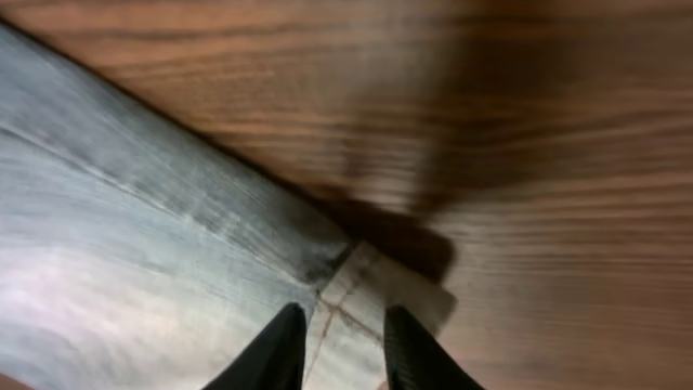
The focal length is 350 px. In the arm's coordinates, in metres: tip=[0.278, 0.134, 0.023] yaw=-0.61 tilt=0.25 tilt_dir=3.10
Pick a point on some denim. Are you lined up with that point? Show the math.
Denim: pixel (131, 217)
Going straight down, the gripper lands at: (355, 276)
Error right in the image ≈ -0.092 m
Error up in the image ≈ -0.001 m
Image right, in the arm's axes = (cos(yaw), sin(yaw)) = (cos(-0.61), sin(-0.61)) = (0.820, -0.573)
Image up, in the arm's axes = (-sin(yaw), cos(yaw)) = (0.573, 0.820)
Move = error right × image right + error up × image up = -0.092 × (0.820, -0.573) + (-0.001) × (0.573, 0.820) = (-0.076, 0.052) m
New position = tip + move = (0.278, 0.134) + (-0.076, 0.052) = (0.202, 0.186) m
Distance to move = √((-0.076)² + 0.052²) = 0.092 m
Lined up (within 0.02 m)? 0.092 ≥ 0.02, so no
